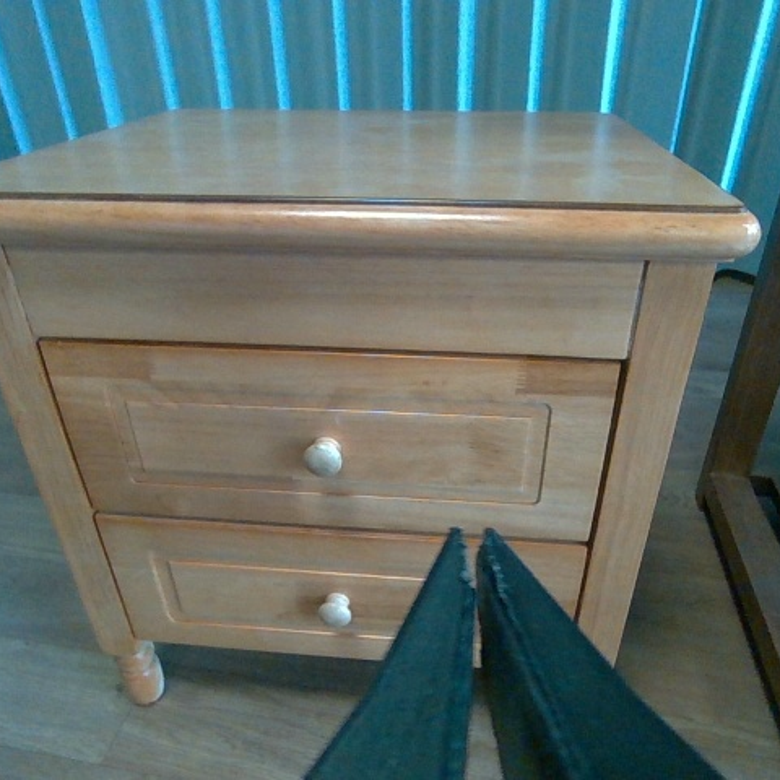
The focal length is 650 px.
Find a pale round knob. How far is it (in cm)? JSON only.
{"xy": [335, 613], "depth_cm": 50.3}
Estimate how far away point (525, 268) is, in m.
0.359
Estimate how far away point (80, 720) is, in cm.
62.9
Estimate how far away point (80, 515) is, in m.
0.496
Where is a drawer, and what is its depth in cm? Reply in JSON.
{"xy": [184, 431], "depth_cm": 44.2}
